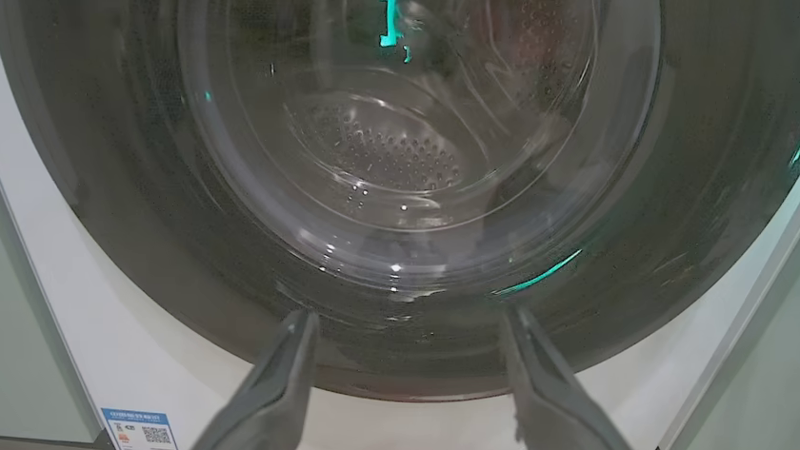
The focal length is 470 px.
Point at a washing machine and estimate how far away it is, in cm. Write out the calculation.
Location: (413, 133)
Edge pixels: (10, 209), (776, 209)
Size in pixels = 776 - 10 = 766 px
True size ≈ 54.7 cm
Depth = focal length * true size / size in pixels = 470 * 54.7 / 766 = 33.6 cm
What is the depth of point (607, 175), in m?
0.331
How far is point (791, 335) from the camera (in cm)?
43.9
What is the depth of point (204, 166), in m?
0.333
